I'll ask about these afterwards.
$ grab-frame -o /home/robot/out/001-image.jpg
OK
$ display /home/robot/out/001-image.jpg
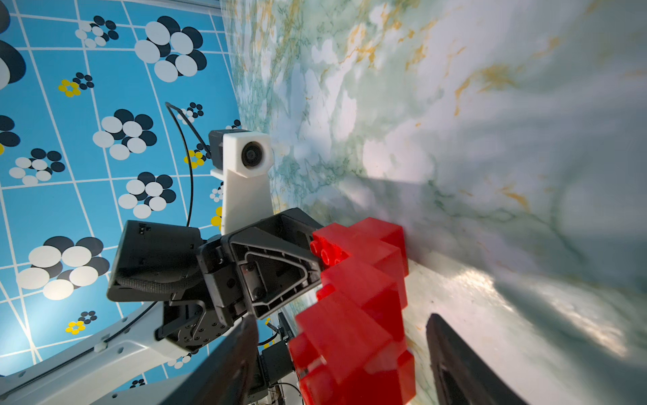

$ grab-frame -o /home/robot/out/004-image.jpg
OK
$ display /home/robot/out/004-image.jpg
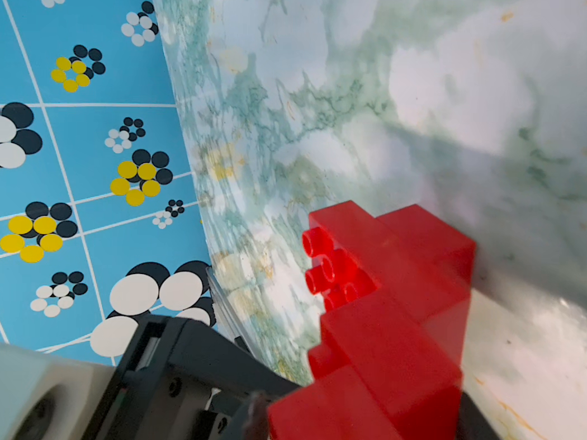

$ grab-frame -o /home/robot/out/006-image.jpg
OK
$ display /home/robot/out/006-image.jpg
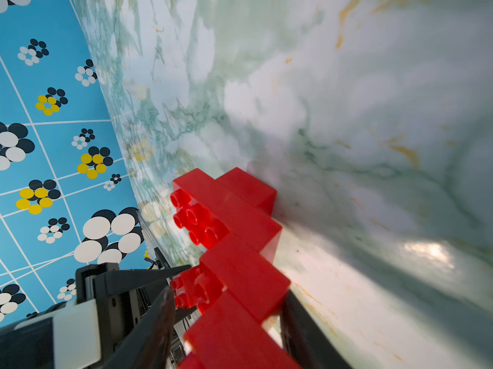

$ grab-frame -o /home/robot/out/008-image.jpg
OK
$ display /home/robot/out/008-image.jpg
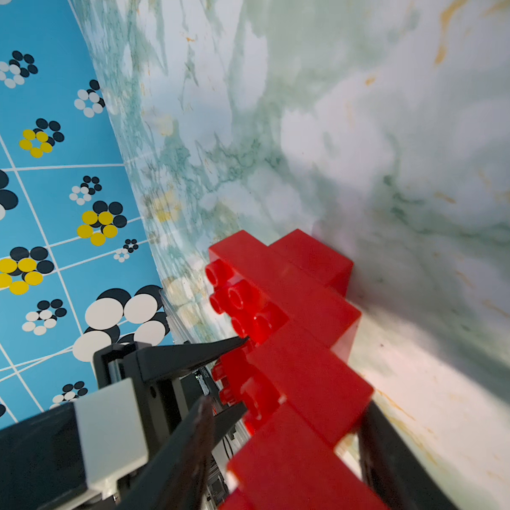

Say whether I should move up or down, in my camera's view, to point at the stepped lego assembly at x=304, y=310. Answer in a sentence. Pointing the TCP at the stepped lego assembly at x=304, y=310 means moving it in the image up.
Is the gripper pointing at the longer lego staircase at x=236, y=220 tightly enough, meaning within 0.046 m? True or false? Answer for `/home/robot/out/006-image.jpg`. true
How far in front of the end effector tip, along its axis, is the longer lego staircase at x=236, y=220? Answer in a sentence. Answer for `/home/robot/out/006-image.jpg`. Looking down the gripper's axis, the fingertips are behind the longer lego staircase at x=236, y=220 by 0.020 m.
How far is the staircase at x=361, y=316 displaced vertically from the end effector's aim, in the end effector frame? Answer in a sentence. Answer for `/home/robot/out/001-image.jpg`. Relative to where the jaws point in the wrist view, the staircase at x=361, y=316 is 0.010 m up.
